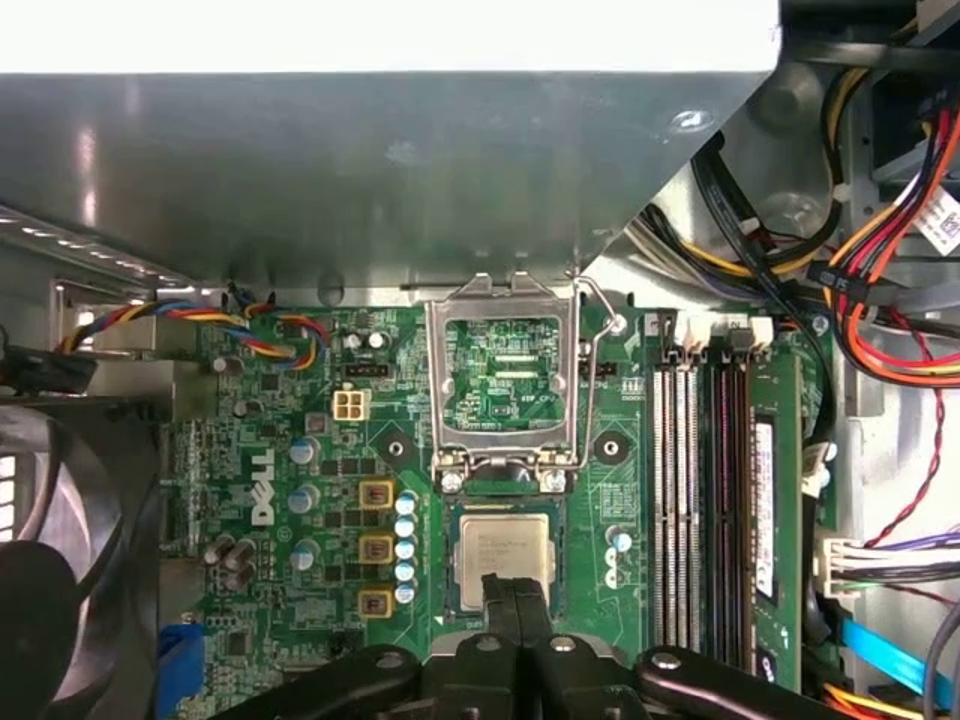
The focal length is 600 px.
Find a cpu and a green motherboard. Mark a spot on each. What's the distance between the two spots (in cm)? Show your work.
Cpu: pixel (503, 548), depth ≈ 20.0 cm
Green motherboard: pixel (240, 434), depth ≈ 20.7 cm
Offset across the image ≈ 9.9 cm
Depth offset = 20.7 − 20.0 = 0.7 cm
Total distance = √(offset across the image² + depth offset²) = √(9.9² + 0.7²) = 9.9 cm
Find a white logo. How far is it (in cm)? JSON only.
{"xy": [264, 488], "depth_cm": 20.7}
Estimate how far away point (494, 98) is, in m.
0.076
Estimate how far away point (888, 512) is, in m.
0.223
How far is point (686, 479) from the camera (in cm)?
20.6
